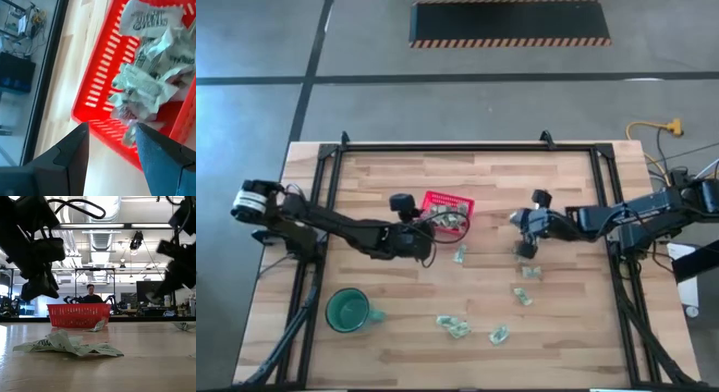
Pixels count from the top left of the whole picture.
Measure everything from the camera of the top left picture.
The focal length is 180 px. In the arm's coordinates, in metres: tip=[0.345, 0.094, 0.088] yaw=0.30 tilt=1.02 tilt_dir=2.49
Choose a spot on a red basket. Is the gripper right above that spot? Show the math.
Red basket: at (101, 90)
Where the gripper would land: (169, 146)
Error right in the image ≈ -0.053 m
Error up in the image ≈ 0.063 m
Image right, in the arm's axes = (cos(yaw), sin(yaw)) = (cos(0.30), sin(0.30)) = (0.955, 0.296)
Image up, in the arm's axes = (-sin(yaw), cos(yaw)) = (-0.296, 0.955)
Move = error right · image right + error up · image up = -0.053 · (0.955, 0.296) + 0.063 · (-0.296, 0.955) = (-0.069, 0.044) m
Target = tip + move = (0.345, 0.094) + (-0.069, 0.044) = (0.276, 0.138) m
Length of the move = √((-0.069)² + 0.044²) = 0.082 m
Lined up (within 0.02 m)? 0.082 ≥ 0.02, so no
